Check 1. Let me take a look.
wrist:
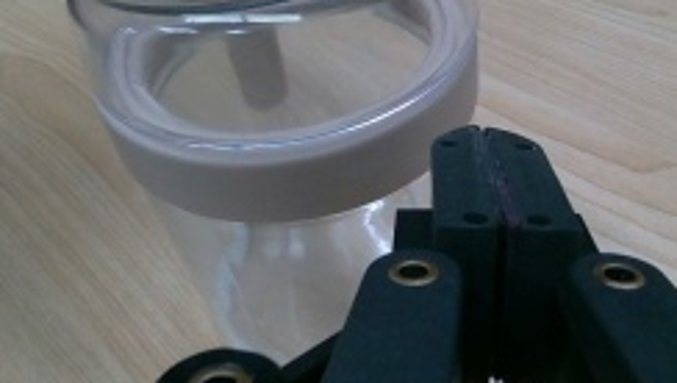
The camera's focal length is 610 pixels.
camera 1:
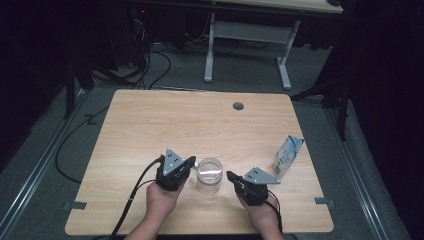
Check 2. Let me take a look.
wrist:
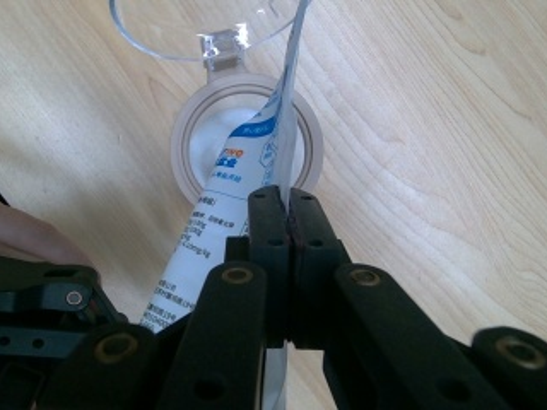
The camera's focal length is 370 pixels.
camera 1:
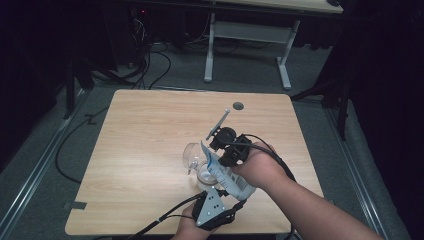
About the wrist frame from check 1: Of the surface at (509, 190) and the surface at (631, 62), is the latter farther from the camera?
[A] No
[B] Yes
[B] Yes
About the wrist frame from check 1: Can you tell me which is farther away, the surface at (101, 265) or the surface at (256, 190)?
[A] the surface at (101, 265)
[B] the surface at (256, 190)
[A] the surface at (101, 265)
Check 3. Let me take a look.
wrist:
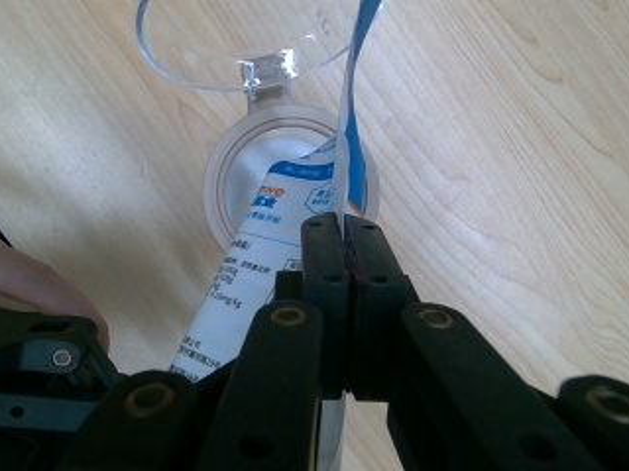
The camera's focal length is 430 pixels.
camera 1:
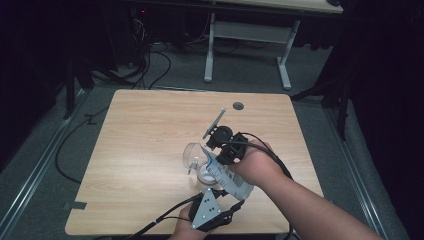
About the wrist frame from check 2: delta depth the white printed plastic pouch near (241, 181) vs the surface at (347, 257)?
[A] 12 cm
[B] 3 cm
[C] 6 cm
[C] 6 cm
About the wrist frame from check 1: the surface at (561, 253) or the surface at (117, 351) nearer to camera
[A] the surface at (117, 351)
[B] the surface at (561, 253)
[B] the surface at (561, 253)
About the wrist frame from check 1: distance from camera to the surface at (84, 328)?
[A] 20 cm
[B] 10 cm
[A] 20 cm
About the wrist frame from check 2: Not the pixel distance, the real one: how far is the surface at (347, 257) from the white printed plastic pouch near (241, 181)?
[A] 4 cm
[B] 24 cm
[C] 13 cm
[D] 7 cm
[D] 7 cm
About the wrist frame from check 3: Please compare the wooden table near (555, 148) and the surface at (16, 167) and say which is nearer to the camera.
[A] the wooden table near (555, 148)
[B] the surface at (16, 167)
[B] the surface at (16, 167)
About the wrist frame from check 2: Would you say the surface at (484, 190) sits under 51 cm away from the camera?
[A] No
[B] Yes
[B] Yes
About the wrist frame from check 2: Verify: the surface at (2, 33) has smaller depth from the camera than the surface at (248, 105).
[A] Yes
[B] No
[B] No
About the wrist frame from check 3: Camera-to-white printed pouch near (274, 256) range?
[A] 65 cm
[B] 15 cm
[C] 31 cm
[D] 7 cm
[B] 15 cm
